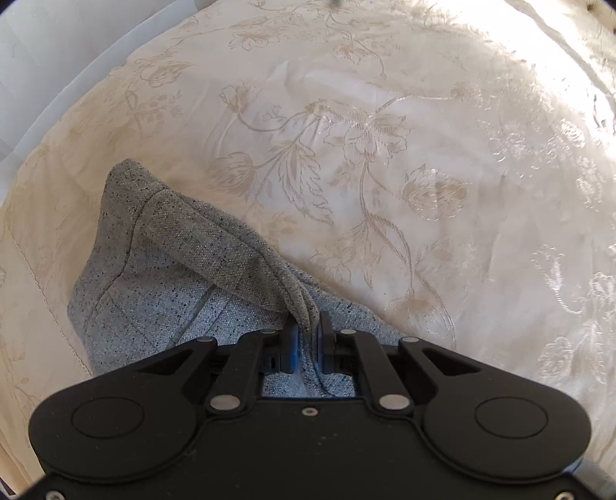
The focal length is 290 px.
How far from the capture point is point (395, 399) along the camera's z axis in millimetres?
61

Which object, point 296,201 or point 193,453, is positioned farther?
point 296,201

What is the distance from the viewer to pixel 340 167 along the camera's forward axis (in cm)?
21.6

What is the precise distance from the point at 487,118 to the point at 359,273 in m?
0.214

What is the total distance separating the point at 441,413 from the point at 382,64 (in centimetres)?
32.5

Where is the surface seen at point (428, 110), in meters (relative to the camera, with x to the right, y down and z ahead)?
(0.104, -0.141, 0.235)

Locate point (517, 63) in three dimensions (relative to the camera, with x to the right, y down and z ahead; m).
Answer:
(0.313, -0.307, 0.294)

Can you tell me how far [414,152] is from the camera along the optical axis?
22.1cm

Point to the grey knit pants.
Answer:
(162, 285)

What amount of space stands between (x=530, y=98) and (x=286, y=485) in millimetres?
428

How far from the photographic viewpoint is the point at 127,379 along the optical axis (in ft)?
0.199

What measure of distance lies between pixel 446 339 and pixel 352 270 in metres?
0.083

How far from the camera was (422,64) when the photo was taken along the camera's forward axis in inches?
10.43

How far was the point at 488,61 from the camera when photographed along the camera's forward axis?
0.283 m

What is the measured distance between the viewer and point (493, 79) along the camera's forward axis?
26.2 cm

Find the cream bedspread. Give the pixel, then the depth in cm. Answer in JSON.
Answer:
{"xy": [385, 173], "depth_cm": 21.5}

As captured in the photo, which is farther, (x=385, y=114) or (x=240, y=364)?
(x=385, y=114)

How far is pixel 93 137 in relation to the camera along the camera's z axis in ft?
0.799

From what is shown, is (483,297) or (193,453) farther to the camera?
(483,297)
